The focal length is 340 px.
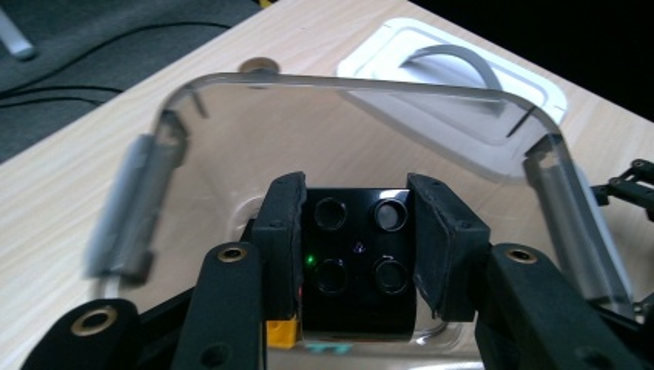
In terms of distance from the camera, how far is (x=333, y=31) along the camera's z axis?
441mm

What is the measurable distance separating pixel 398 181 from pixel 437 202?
24.1 centimetres

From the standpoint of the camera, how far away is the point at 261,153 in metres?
0.273

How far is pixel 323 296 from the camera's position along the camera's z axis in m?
0.097

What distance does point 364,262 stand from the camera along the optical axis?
0.325 ft

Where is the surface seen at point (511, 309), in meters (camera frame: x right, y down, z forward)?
(0.034, 0.023, 0.060)

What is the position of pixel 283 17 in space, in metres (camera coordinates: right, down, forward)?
(-0.057, -0.227, 0.453)

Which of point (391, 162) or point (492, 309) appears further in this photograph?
point (391, 162)

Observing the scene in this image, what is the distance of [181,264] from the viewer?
0.681 feet

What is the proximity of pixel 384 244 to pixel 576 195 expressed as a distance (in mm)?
149

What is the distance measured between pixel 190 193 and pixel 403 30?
363 millimetres

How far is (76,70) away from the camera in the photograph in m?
1.255

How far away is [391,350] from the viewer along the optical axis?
9.80 inches

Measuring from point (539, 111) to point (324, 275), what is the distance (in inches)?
7.47

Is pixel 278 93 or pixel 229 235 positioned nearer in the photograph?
pixel 278 93

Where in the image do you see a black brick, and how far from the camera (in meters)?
(358, 258), 0.100 meters

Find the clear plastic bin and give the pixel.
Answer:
[347,82]

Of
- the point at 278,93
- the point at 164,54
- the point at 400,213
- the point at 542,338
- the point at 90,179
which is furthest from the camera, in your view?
the point at 164,54

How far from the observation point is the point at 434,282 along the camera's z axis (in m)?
0.085
